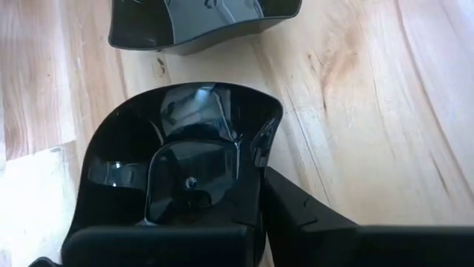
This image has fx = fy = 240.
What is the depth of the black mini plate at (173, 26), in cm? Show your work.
Real size ≈ 8.1 cm
Edge pixels: (111, 27), (269, 27)
Size in the image = 269 − 111 = 158 px
Distance = focal length × real size / size in the image = 240 × 8.1 / 158 = 12.3 cm
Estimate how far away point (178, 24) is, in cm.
13.6
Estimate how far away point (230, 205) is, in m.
0.069
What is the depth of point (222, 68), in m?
0.132
